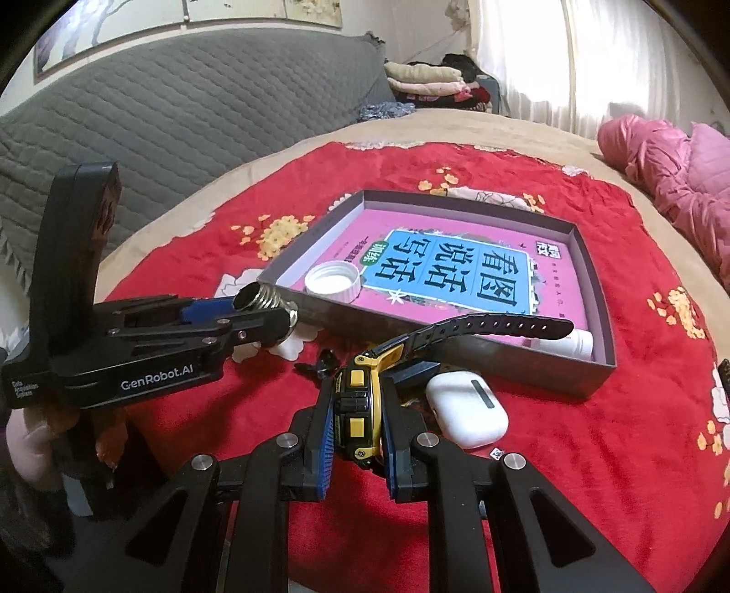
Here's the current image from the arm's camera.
Prompt: What's the camera's distance to point (575, 290)?
A: 43.1 centimetres
B: 22.2 centimetres
Response: B: 22.2 centimetres

Prompt: camera to point (448, 235) distance pls
A: 68.7 centimetres
B: 21.3 centimetres
C: 46.5 centimetres
D: 31.5 centimetres
Response: D: 31.5 centimetres

Prompt: Of point (310, 232) and point (372, 187), is the latter farther from the camera?
A: Yes
B: No
Response: A: Yes

